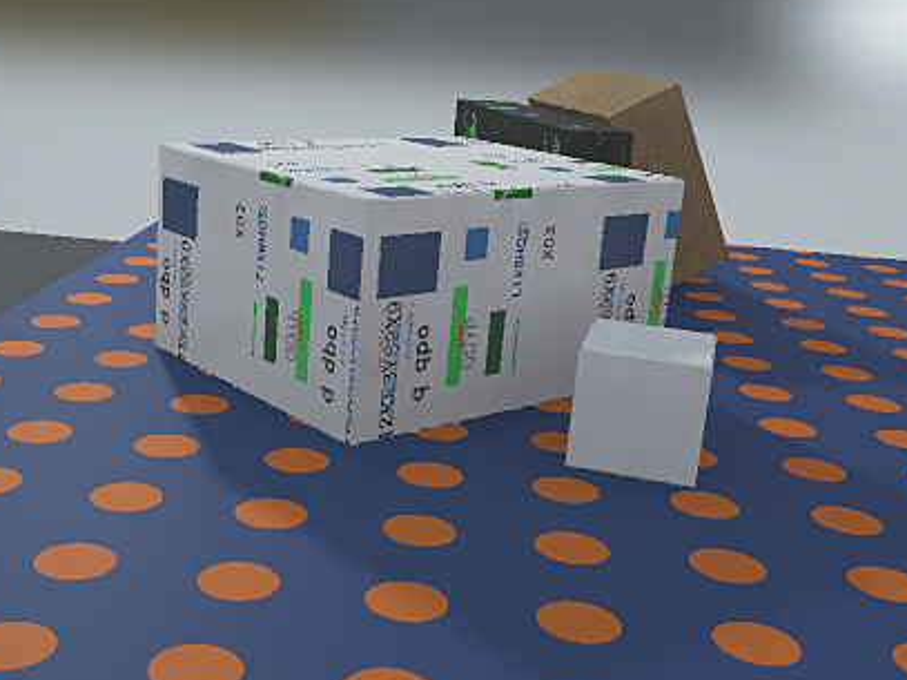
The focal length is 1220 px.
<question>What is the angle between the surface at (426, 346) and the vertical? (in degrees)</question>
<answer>0 deg</answer>
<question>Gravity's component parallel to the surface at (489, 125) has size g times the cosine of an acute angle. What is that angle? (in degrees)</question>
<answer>0 deg</answer>
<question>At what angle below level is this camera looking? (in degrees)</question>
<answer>15 deg</answer>
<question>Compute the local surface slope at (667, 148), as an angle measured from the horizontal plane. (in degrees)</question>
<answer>90 deg</answer>
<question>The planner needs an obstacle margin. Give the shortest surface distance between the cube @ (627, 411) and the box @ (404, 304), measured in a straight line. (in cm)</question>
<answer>2.3 centimetres</answer>
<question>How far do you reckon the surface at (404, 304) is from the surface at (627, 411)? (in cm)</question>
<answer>7.2 centimetres</answer>
